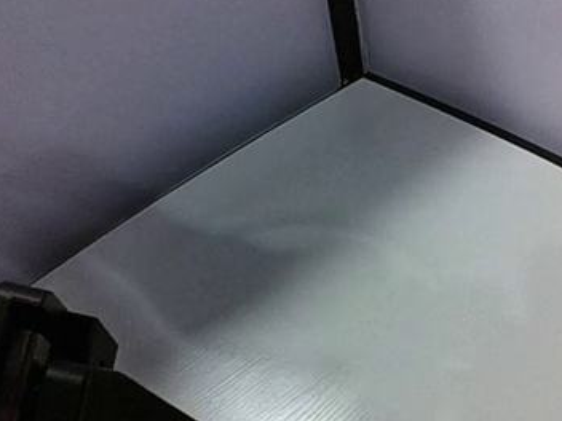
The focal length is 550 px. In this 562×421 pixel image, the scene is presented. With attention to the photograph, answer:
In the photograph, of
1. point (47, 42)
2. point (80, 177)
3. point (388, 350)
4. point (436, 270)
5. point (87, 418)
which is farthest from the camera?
point (80, 177)

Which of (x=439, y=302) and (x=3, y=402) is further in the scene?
(x=439, y=302)

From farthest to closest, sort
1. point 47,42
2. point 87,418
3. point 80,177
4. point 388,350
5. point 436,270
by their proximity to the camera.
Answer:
point 80,177 → point 47,42 → point 436,270 → point 388,350 → point 87,418

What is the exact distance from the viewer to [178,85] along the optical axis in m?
0.718

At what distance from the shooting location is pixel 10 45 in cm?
55.7

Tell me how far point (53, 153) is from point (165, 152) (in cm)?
16.2

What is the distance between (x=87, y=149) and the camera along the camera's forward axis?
26.66 inches

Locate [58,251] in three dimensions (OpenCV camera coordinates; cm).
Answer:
(-30.7, 5.4, 71.2)

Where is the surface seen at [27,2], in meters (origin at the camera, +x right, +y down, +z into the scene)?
(-0.290, -0.234, 0.548)

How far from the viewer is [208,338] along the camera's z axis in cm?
52.2

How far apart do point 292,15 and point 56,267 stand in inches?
19.53

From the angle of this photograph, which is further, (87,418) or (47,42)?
(47,42)

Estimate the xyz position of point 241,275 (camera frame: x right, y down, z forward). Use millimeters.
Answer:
(-42, 68, 575)

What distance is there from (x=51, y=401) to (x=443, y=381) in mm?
389

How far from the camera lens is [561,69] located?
0.553 m

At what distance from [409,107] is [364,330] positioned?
14.67 inches

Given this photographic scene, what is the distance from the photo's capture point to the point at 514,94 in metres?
0.635

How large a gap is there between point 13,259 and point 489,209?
59.9 centimetres

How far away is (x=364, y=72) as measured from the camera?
879 millimetres

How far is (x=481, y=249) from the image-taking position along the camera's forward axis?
52.9cm

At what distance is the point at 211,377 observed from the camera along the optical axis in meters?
0.488

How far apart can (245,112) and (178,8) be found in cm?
19.8

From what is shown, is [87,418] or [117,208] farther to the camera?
[117,208]
